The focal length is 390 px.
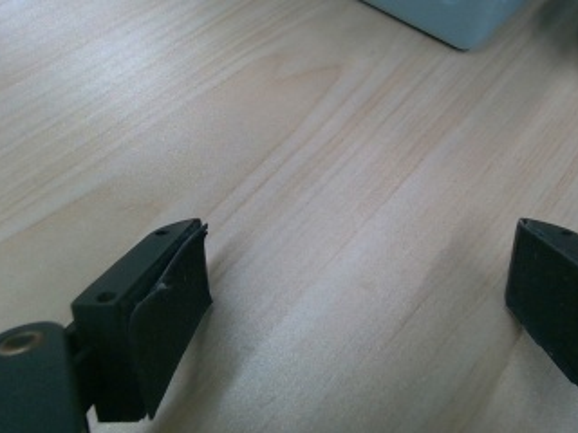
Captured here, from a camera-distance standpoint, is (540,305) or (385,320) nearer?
(540,305)

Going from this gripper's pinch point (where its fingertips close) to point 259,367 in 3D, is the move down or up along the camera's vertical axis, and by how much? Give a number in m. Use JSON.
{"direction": "down", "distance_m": 0.031}

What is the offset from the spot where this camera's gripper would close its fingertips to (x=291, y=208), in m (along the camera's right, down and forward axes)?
(-0.018, -0.010, 0.008)

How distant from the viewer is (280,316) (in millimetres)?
105

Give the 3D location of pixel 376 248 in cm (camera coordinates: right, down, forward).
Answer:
(2.5, 0.9, 11.2)

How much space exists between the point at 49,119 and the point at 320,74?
0.325ft

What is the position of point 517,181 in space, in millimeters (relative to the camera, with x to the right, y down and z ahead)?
(72, -11, 118)

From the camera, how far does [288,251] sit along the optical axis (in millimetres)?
114

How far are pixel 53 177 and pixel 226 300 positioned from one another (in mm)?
75

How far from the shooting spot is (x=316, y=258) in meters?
0.112

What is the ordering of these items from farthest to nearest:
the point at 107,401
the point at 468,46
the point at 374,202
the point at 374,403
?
the point at 468,46 > the point at 374,202 > the point at 374,403 > the point at 107,401

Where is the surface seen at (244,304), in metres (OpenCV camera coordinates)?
(-0.012, 0.024, 0.108)

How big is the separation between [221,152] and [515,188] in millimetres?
95

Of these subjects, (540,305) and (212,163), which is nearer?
(540,305)

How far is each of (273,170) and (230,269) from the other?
0.117 feet

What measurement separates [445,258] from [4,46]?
0.188m

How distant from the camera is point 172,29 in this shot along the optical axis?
0.545ft

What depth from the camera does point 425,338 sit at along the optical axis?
0.325ft

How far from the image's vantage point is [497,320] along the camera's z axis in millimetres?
100

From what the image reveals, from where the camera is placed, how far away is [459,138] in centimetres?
12.8

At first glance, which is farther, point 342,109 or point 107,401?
point 342,109

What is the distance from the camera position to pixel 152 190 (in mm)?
129

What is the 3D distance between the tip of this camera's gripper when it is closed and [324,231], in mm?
9

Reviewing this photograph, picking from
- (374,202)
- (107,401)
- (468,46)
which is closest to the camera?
(107,401)

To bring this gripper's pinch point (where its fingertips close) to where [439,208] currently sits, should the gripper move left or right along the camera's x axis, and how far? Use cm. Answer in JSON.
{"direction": "right", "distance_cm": 2.7}

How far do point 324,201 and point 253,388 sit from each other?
0.056 metres

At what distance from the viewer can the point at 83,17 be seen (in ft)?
0.569
